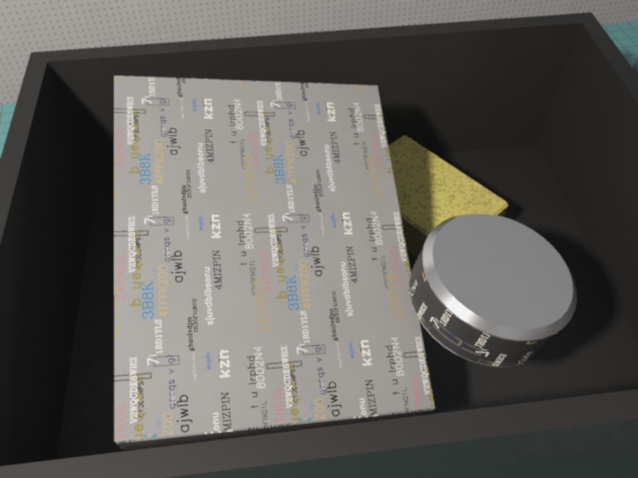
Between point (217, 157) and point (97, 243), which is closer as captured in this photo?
point (217, 157)

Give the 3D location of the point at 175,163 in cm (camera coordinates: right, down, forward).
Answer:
(-8.0, -4.2, 34.7)

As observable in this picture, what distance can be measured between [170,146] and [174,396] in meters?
0.14

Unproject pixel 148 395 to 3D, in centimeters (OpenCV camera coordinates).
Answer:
(-8.2, 7.6, 29.8)

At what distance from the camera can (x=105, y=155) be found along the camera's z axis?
48.5 centimetres

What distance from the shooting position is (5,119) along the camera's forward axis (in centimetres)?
56.0

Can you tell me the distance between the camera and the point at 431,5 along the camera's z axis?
870 mm

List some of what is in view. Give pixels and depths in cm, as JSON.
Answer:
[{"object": "box", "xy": [257, 262], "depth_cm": 33.6}]

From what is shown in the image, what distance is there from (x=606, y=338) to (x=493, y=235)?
0.456 feet

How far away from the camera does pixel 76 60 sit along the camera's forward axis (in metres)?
0.42

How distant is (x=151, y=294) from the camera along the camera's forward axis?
316 millimetres

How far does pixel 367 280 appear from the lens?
0.35 meters

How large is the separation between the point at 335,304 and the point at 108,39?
62.1cm

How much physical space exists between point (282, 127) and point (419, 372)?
16.3 centimetres

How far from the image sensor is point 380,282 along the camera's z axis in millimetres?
348

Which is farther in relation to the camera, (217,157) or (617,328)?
(617,328)

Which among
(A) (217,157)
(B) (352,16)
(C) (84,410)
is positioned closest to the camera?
(A) (217,157)

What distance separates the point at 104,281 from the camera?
444 mm
